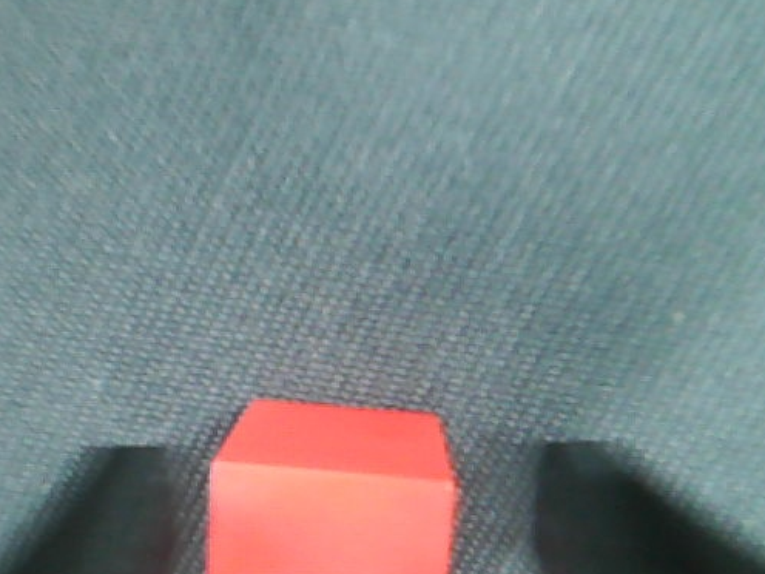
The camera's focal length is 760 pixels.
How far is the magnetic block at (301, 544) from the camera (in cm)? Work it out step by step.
Real size ≈ 3.4 cm
Opposite edges: (207, 540), (450, 552)
Apparent size = √((450 - 207)² + (552 - 540)²) = 243 px
Distance from the camera = focal length · real size / apparent size = 760 · 3.4 / 243 = 10.6 cm
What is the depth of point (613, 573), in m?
0.086
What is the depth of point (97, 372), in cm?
13.8
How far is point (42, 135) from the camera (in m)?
0.133
